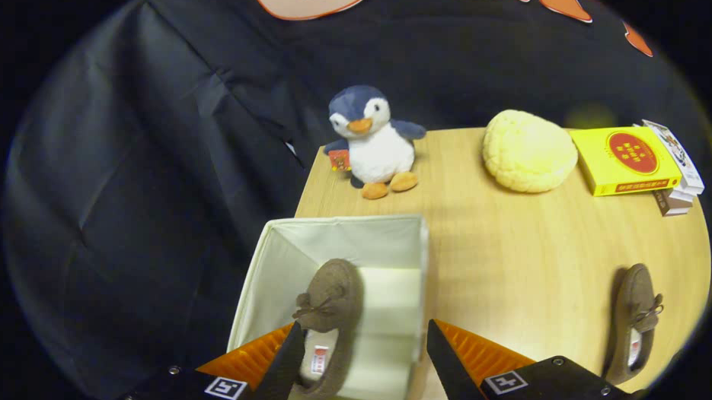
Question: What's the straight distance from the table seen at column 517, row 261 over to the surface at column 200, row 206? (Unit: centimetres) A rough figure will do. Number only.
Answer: 80

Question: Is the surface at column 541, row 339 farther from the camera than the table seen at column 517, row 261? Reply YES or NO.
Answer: NO

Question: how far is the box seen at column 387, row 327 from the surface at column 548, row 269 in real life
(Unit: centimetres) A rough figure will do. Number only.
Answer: 27

